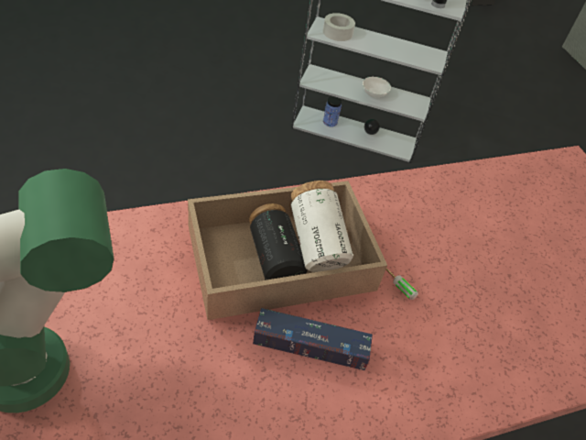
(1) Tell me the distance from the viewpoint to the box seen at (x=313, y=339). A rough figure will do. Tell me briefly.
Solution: The depth is 884 mm.
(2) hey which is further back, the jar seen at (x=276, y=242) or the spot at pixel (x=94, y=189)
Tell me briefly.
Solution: The jar seen at (x=276, y=242) is the more distant one.
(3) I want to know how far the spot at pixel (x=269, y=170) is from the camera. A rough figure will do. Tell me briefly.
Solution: Maybe 2245 mm.
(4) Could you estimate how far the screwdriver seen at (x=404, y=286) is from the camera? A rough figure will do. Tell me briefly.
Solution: I'd say 996 mm.
